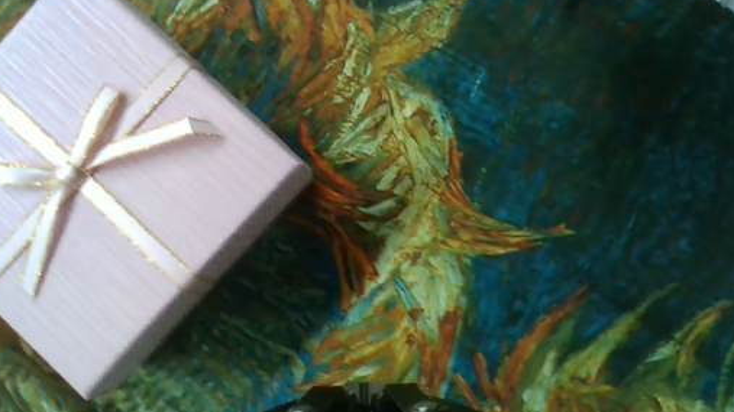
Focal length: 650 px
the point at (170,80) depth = 316mm.
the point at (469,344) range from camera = 370mm.
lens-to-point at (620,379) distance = 363mm.
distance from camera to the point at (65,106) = 319mm.
